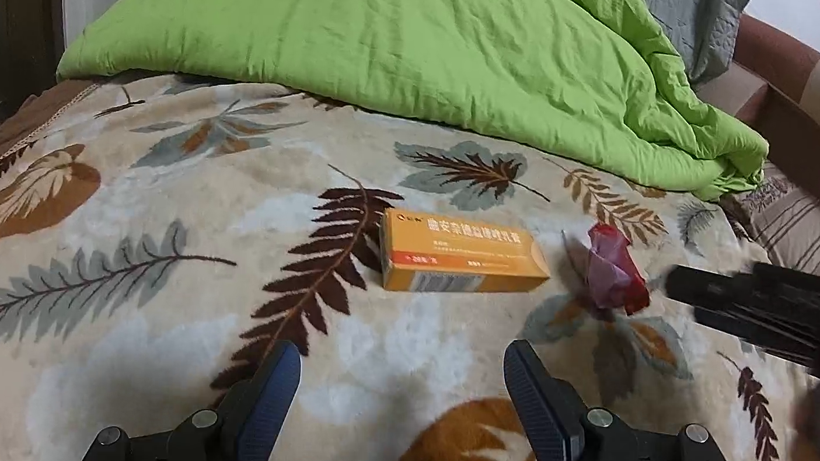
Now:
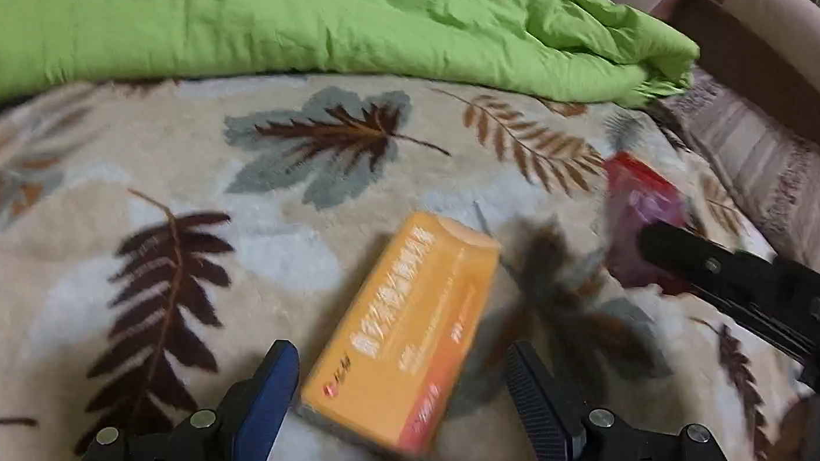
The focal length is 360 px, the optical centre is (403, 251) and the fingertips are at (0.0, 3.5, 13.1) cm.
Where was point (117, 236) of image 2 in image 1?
[321, 186]
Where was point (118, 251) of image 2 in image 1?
[322, 195]
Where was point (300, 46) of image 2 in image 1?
[452, 105]
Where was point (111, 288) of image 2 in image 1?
[315, 212]
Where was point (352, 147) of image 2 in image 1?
[484, 182]
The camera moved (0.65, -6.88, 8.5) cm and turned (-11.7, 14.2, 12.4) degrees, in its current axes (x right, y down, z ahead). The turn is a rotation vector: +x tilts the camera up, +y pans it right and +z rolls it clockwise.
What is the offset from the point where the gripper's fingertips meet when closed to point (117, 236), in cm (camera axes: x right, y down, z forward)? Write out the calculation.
Match in image 1: (321, 186)
Lens distortion: large, but it mostly cancels out here
With the camera's turn undone = (321, 186) rotated by (11.7, -14.2, -12.4) degrees = (188, 129)
Shift in y = 129 - 236 = -107 px
Pixels from centre = 129 - 251 = -122 px
Depth = (focal length · move down - pixels from centre · move ahead) / shift = (360 · (-6.88) - (-122) · 8.5) / (-107) = (-2476.8 - (-1037)) / (-107) = -1439.8 / (-107) = 13.5 cm
Right of the camera ≈ -14.1 cm
Down from the camera ≈ -0.8 cm
Offset = (right, down, depth) - fingertips = (-14.1, -0.8, 13.5) - (0.0, 3.5, 13.1) = (-14.1, -4.3, 0.4) cm
Between the fingers? no
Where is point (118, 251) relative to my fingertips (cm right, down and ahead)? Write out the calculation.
Match in image 1: (322, 195)
Lens distortion: large, but it mostly cancels out here
With the camera's turn undone = (322, 195) rotated by (11.7, -14.2, -12.4) degrees = (193, 139)
Shift in y = 139 - 251 = -112 px
Pixels from centre = 139 - 251 = -112 px
Depth = (focal length · move down - pixels from centre · move ahead) / shift = (360 · (-6.88) - (-112) · 8.5) / (-112) = (-2476.8 - (-952)) / (-112) = -1524.8 / (-112) = 13.6 cm
Right of the camera ≈ -14.0 cm
Down from the camera ≈ 0.0 cm
Offset = (right, down, depth) - fingertips = (-14.0, 0.0, 13.6) - (0.0, 3.5, 13.1) = (-14.0, -3.5, 0.5) cm
Between the fingers? no
